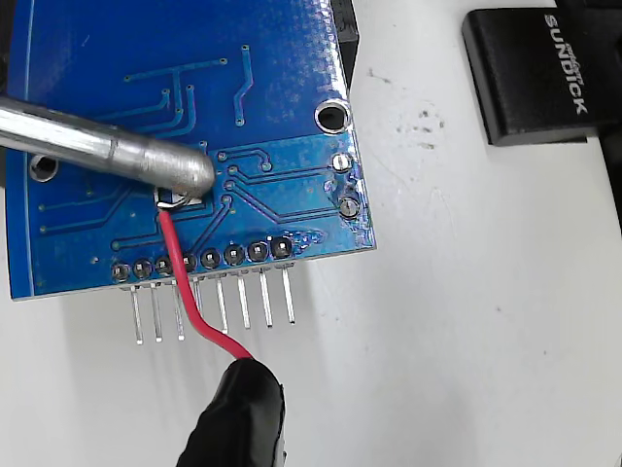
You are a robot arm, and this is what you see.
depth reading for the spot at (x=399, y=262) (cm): 22.5
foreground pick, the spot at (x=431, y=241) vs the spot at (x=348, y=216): spot at (x=348, y=216)
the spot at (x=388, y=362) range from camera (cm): 21.8
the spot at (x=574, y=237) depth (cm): 22.9
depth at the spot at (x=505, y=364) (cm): 21.9
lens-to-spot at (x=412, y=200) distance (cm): 22.9
